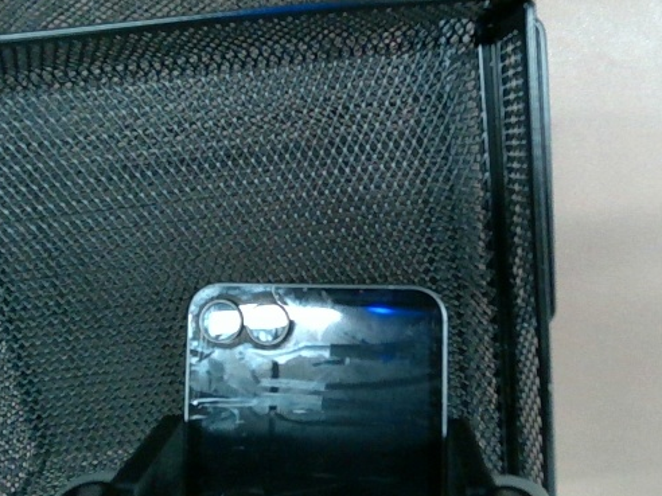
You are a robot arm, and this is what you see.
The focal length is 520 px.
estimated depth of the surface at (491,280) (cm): 16
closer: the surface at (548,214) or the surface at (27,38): surface at (27,38)
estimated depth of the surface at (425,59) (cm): 26
